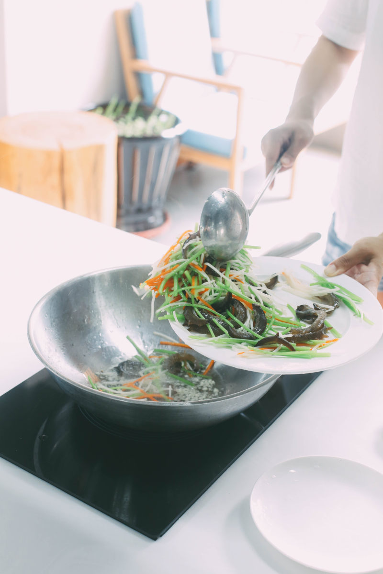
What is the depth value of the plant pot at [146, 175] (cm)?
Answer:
about 293 cm
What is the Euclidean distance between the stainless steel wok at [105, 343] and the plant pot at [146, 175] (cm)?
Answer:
about 175 cm
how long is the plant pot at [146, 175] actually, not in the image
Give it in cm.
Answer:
about 43 cm
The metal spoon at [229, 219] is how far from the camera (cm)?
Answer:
about 113 cm
